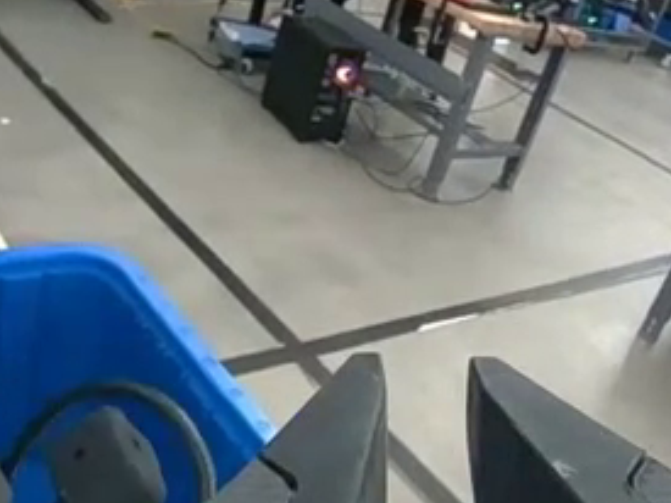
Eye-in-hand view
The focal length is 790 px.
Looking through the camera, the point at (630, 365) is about 285.7 centimeters away.
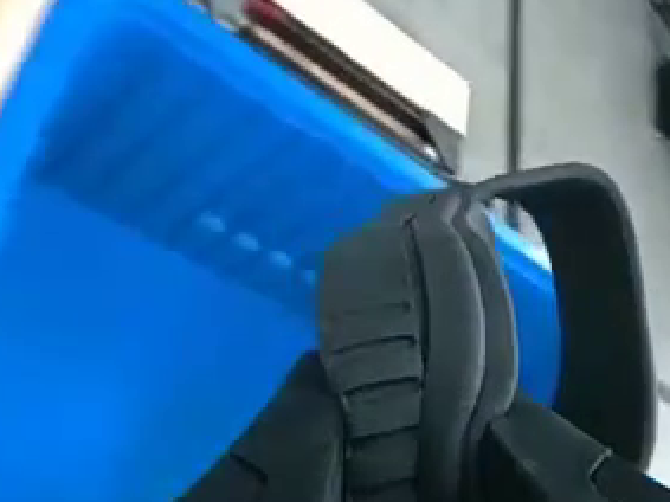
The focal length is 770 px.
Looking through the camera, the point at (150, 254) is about 58.5 centimeters away.
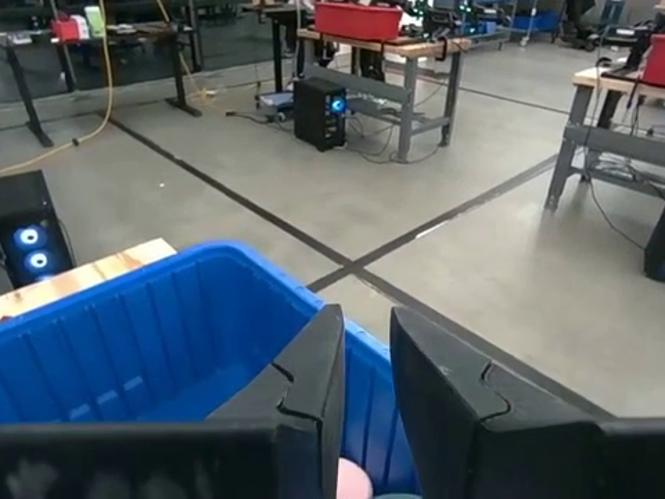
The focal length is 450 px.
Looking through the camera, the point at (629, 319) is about 205.0 centimeters away.
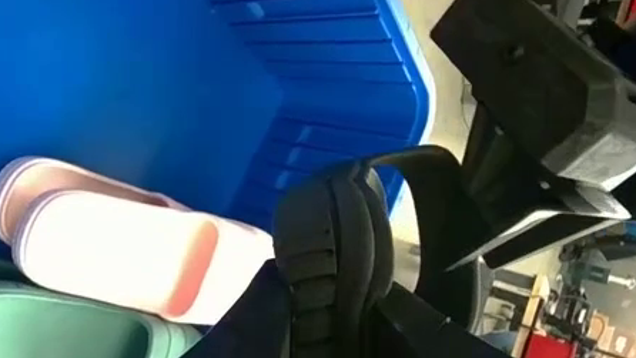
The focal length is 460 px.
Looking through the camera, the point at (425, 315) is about 7.8 centimeters away.
